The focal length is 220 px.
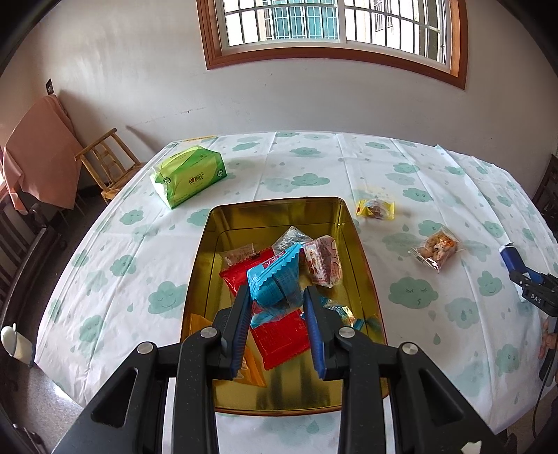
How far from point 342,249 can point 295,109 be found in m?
1.07

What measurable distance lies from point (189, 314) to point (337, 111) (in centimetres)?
121.7

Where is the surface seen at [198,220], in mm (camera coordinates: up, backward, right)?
(27, -332, -130)

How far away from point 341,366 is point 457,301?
9.91 inches

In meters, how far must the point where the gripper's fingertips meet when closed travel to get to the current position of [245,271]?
0.09

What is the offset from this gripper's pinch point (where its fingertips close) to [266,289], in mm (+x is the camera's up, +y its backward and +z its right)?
(8, 23, -6)

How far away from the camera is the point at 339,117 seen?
3.436ft

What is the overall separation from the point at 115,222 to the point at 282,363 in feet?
1.38

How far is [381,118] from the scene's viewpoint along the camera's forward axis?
99.4cm

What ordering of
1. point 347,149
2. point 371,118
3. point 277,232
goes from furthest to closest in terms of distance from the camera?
point 371,118 → point 347,149 → point 277,232

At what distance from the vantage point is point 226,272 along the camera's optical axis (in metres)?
0.22

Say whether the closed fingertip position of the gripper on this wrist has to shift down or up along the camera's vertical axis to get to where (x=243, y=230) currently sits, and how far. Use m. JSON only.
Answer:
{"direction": "up", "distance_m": 0.044}

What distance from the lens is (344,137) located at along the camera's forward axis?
515 mm

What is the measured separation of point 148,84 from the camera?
95.0 centimetres

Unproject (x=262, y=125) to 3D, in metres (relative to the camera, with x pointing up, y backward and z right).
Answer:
(0.659, -1.151, -0.097)

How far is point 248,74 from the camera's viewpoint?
924mm

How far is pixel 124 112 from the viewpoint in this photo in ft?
3.56

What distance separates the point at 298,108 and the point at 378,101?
1.519 feet

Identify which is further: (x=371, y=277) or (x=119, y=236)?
(x=119, y=236)

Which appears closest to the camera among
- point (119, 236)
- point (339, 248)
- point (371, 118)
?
point (339, 248)

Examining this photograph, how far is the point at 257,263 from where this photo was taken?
0.22m

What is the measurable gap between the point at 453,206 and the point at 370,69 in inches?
38.29

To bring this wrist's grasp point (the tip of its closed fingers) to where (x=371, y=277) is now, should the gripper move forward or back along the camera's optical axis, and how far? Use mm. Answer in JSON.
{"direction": "forward", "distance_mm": 55}

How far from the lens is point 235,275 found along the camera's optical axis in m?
0.21

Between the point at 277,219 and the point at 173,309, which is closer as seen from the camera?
the point at 173,309

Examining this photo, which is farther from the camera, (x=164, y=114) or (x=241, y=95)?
(x=164, y=114)

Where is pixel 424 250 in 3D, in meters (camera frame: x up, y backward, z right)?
(-0.017, -0.241, 0.197)
